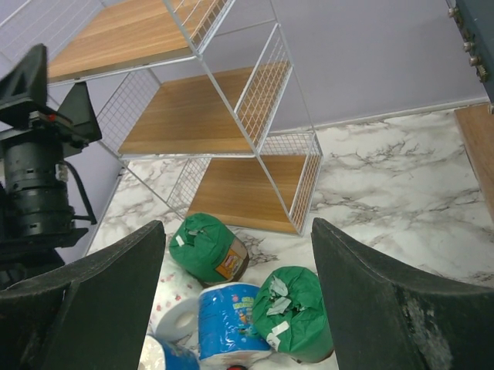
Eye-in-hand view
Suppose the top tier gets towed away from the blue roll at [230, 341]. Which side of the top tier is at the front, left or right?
left

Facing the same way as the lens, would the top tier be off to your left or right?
left

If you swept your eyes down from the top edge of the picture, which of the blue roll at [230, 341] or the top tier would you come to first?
the top tier

